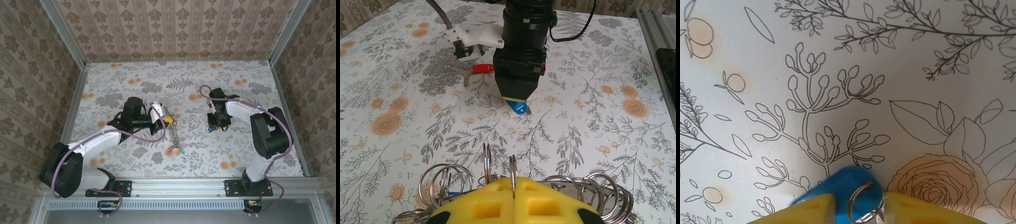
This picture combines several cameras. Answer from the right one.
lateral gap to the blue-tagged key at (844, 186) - Left 0.7 cm
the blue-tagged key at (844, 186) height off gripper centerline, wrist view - Up 0.6 cm
